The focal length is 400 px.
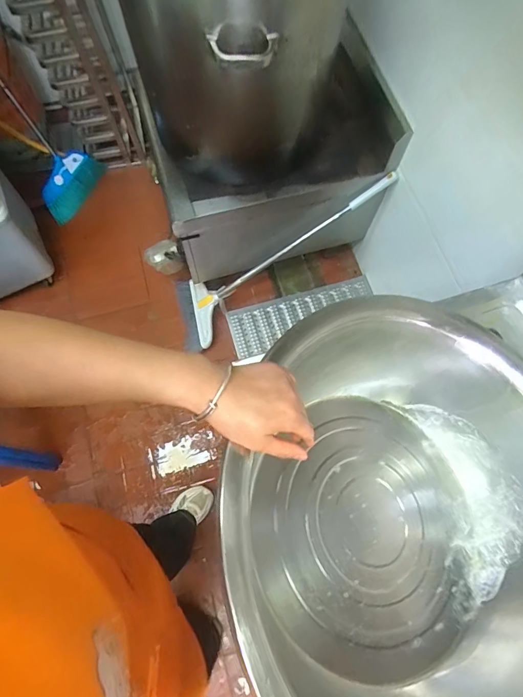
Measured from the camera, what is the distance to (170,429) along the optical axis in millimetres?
1466

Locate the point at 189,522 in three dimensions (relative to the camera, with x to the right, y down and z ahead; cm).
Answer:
(-23.0, 55.6, 128.7)

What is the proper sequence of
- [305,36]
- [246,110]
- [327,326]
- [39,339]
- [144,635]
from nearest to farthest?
[39,339] → [144,635] → [327,326] → [305,36] → [246,110]

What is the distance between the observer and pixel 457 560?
26.32 inches

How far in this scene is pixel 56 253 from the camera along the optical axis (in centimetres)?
172.2

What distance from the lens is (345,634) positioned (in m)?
0.553

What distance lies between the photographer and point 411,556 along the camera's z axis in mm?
650

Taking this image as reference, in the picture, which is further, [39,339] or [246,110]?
[246,110]

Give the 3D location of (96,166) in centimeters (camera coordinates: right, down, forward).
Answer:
(-74.4, -82.2, 181.3)

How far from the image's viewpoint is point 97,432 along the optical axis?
142.6cm

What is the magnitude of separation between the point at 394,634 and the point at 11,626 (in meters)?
0.568

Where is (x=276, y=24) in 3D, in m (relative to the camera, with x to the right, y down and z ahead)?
(0.030, -0.639, 0.794)

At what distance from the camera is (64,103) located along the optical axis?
1592mm

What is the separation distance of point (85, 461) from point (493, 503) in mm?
1271

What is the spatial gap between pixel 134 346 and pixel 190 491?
1107 mm

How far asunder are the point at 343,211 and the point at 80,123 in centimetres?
118.6

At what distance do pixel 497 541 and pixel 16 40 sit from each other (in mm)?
2102

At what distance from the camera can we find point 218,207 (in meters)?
1.172

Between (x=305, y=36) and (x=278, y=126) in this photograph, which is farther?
(x=278, y=126)

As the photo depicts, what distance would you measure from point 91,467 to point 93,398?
3.984 feet

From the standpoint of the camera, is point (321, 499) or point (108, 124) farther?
point (108, 124)

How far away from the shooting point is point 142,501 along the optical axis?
4.540ft

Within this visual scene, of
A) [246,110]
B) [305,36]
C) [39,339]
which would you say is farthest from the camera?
[246,110]
